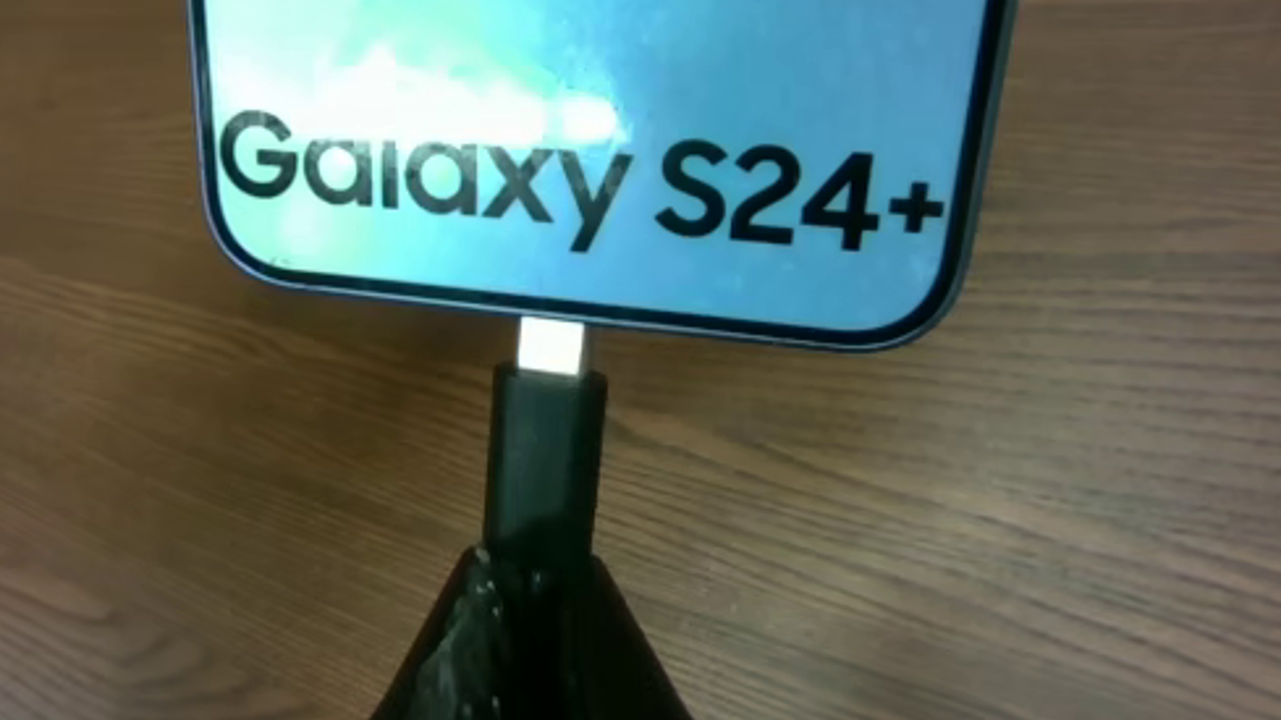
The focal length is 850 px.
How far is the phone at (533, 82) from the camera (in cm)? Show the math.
Physical size ≈ 7.3 cm
Endpoints: (197, 82), (999, 82)
Apparent size = 999 - 197 = 802 px
Depth = focal length * physical size / apparent size = 850 * 7.3 / 802 = 7.7 cm
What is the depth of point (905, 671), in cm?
29.9
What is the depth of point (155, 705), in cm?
40.9
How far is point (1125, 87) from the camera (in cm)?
34.1
